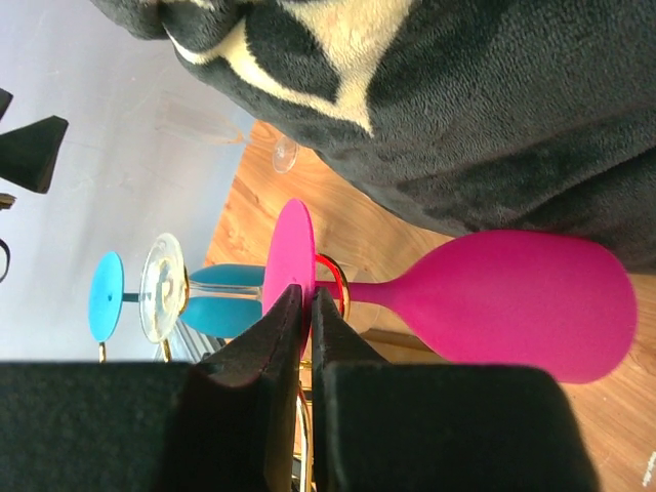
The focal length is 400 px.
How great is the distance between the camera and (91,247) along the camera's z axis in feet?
2.514

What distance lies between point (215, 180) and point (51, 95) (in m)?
0.313

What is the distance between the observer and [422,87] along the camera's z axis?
13.7 cm

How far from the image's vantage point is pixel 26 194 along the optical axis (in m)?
0.668

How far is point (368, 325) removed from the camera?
47.5 centimetres

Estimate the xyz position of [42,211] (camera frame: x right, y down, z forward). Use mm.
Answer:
(-496, -56, 693)

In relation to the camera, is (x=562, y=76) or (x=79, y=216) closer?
(x=562, y=76)

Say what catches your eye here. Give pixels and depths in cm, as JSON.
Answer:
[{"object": "magenta bowl", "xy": [523, 303], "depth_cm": 16.8}]

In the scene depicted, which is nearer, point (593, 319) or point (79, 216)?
point (593, 319)

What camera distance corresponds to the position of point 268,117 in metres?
0.195

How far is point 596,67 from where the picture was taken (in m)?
0.122

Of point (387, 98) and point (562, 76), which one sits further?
point (387, 98)

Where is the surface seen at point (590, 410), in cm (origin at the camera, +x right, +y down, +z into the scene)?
(20.5, 12.9, 30.4)

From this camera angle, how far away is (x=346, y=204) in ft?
1.779

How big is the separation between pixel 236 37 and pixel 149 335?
187 millimetres

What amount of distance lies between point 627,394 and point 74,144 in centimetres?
80.5

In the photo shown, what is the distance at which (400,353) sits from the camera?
426 millimetres

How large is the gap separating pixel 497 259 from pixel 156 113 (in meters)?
0.709
